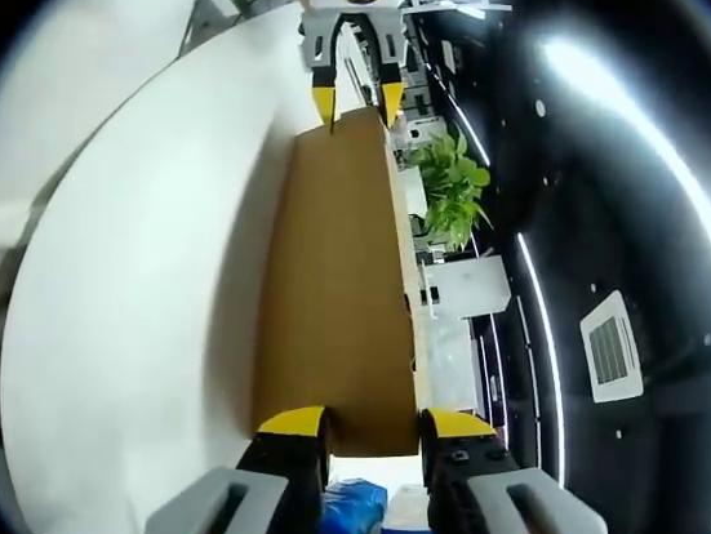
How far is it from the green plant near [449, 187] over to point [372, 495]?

76 centimetres

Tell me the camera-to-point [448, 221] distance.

80 centimetres

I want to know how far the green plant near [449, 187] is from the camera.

74 centimetres

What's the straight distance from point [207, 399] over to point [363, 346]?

8 centimetres

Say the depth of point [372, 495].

15 centimetres

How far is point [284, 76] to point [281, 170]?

15 centimetres

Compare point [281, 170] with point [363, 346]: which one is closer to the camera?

point [363, 346]

